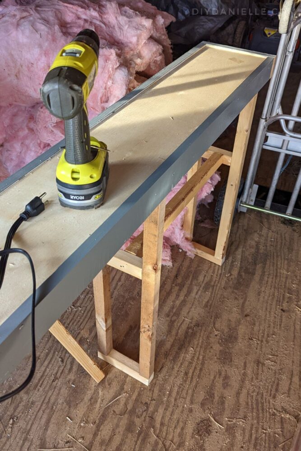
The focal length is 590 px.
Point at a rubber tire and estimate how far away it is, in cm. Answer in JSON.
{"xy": [222, 199], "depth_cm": 184.1}
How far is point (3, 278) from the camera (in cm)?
88.9
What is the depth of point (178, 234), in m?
1.772
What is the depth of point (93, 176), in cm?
95.5
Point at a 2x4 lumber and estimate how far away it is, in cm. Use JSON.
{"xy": [151, 288], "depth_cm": 124.8}
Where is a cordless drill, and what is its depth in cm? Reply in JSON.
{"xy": [73, 111], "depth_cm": 89.1}
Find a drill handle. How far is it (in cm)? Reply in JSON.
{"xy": [78, 139], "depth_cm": 93.6}
